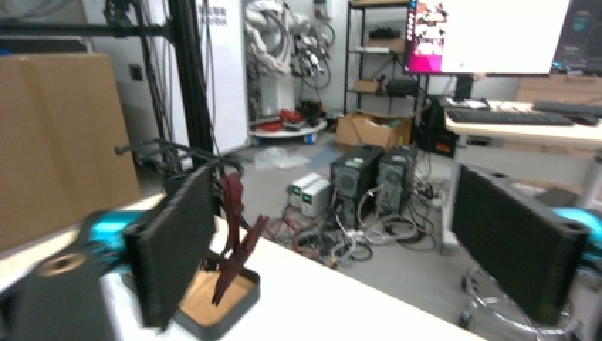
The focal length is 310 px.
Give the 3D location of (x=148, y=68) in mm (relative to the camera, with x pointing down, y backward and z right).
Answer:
(-382, -1160, -575)

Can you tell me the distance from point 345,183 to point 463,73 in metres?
0.771

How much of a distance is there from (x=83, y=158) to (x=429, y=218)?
200.3cm

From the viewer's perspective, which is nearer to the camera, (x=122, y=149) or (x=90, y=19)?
(x=122, y=149)

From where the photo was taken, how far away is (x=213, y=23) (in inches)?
86.66

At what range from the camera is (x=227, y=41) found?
2.345 m

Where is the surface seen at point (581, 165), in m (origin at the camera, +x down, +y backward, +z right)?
(-0.022, -1.469, 1.346)

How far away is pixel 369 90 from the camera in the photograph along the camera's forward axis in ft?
10.110

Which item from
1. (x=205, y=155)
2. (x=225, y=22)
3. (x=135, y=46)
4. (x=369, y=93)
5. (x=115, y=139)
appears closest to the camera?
(x=205, y=155)

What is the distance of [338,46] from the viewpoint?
3355 mm

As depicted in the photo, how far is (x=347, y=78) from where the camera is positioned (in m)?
3.119

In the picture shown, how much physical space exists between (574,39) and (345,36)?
7.505 ft

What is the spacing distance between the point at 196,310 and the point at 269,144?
2.754m

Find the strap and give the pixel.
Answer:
[234,249]

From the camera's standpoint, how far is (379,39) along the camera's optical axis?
9.995 feet

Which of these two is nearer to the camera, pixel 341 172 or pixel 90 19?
pixel 341 172

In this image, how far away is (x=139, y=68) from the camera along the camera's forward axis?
205.2cm

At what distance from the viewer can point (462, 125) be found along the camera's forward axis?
3.989 feet
